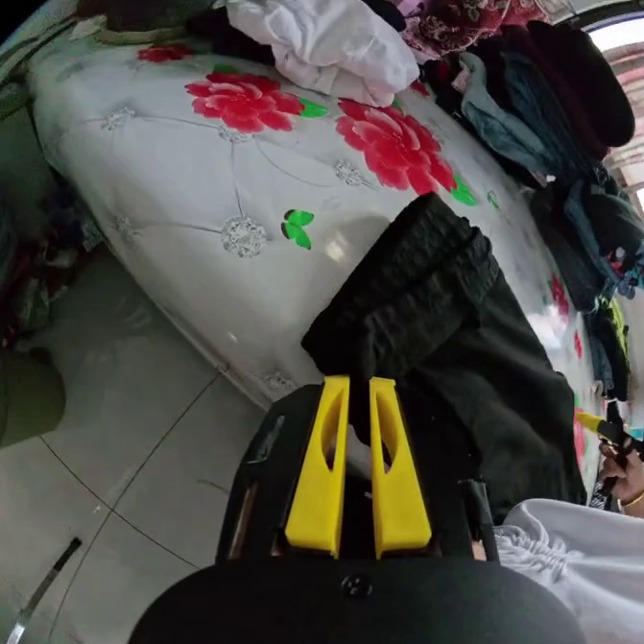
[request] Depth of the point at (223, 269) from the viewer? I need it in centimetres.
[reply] Somewhere near 19.7 cm.
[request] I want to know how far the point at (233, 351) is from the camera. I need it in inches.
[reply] It's 8.5 in away.
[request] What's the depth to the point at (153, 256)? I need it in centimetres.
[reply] 20.1 cm or so.
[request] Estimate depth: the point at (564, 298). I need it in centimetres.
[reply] I'd say 53.9 cm.
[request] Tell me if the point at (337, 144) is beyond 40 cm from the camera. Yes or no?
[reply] No.
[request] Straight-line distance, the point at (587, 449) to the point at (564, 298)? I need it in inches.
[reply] Straight line: 19.1 in.
